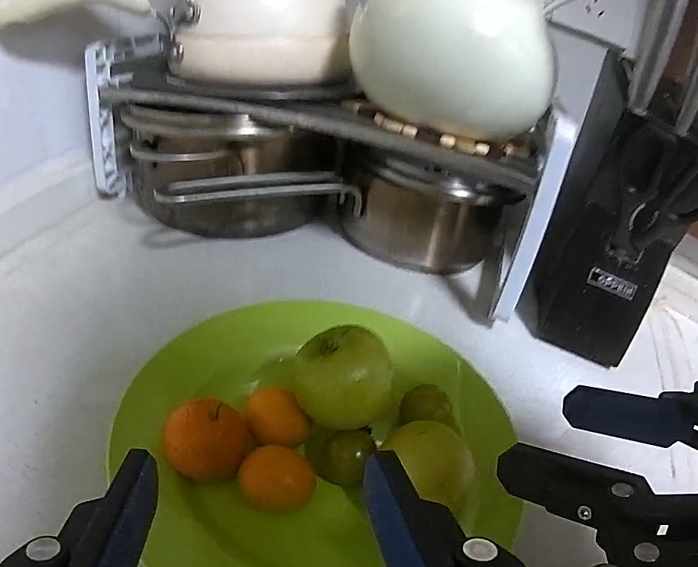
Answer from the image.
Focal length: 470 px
Depth reading at pixel (553, 360)?
34.6 cm
Depth reading at pixel (521, 285)?
32.3 cm
Depth reading at pixel (657, 355)?
38.4 cm
Depth reading at pixel (564, 365)?
34.4 cm
Depth reading at pixel (468, 433)?
25.5 cm
Depth reading at pixel (488, 420)?
26.0 cm
what depth is pixel (45, 362) at
25.5 cm
